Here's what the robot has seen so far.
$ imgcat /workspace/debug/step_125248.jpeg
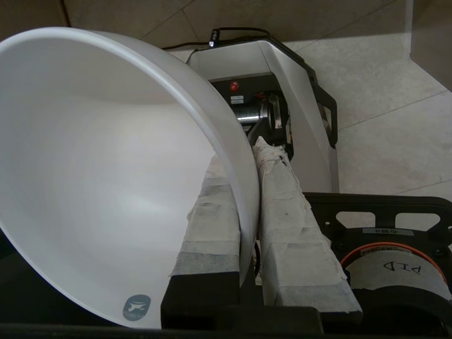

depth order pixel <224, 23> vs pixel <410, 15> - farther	pixel <224, 23>
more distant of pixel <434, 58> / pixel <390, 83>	pixel <390, 83>
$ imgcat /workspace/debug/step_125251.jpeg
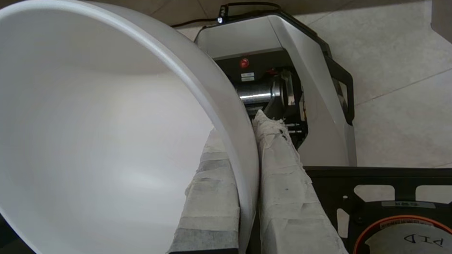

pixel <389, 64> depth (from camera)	107.2cm
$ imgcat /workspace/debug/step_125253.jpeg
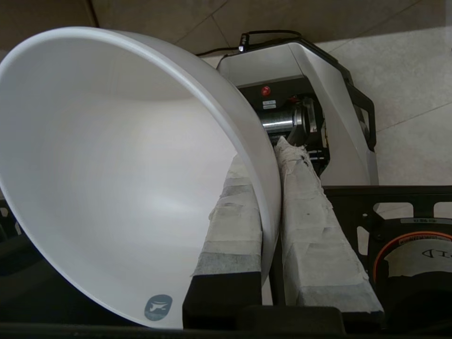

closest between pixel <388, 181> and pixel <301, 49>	pixel <301, 49>
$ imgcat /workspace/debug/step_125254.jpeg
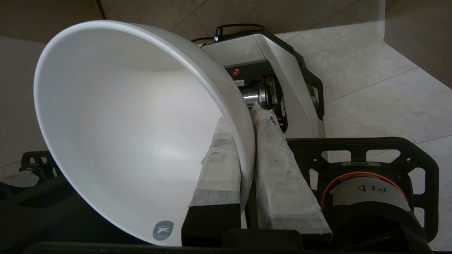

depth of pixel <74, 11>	108.0cm
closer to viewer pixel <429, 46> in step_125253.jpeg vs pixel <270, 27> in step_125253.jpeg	pixel <429, 46> in step_125253.jpeg
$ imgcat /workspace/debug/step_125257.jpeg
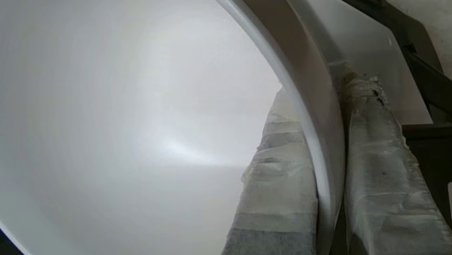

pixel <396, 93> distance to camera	49.6cm
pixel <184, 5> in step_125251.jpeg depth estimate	121.2cm
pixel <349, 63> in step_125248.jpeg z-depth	106.7cm
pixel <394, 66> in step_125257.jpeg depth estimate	48.2cm
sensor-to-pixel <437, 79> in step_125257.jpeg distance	48.0cm
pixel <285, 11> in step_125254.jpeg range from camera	94.7cm
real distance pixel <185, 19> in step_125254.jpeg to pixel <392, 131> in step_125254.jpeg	110.8cm
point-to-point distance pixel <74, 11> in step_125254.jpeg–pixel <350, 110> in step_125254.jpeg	139.4cm
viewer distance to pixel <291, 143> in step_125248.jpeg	104.0cm
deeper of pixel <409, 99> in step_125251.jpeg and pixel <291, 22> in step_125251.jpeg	pixel <409, 99> in step_125251.jpeg
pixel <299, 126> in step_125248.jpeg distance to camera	98.0cm
